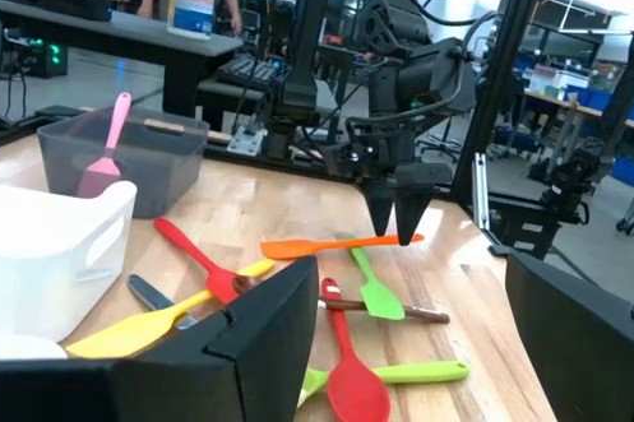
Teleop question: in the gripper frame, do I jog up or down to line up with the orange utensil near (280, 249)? Down
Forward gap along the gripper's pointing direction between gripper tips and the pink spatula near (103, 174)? Approx. 32.5 centimeters
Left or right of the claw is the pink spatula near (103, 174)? Left
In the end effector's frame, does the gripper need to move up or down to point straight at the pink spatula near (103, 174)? Down
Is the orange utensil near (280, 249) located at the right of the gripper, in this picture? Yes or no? No
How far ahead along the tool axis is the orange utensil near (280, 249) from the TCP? Approx. 33.0 centimeters
